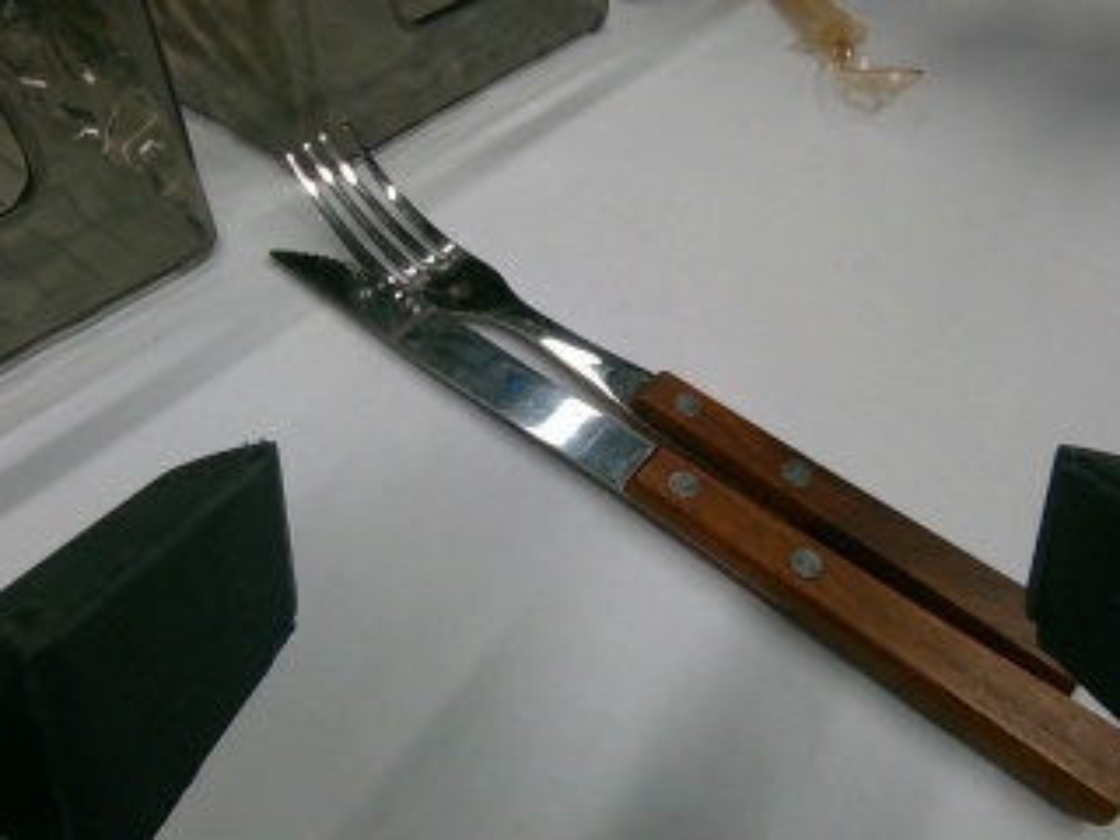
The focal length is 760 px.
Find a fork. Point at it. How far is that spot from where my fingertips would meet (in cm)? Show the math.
Where the fingertips would meet: at (656, 469), depth ≈ 11.4 cm
Fork: at (386, 232), depth ≈ 19.6 cm
Ahead = object depth − fingertip depth = 19.6 − 11.4 = 8.2 cm
Right of the fingertips ≈ -6.3 cm
Down from the fingertips ≈ -5.6 cm
Total distance = √(ahead² + right² + down²) = √(8.2² + (-6.3)² + (-5.6)²) = 11.8 cm
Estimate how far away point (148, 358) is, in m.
0.17
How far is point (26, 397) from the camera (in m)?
0.15
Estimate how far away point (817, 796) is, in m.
0.13
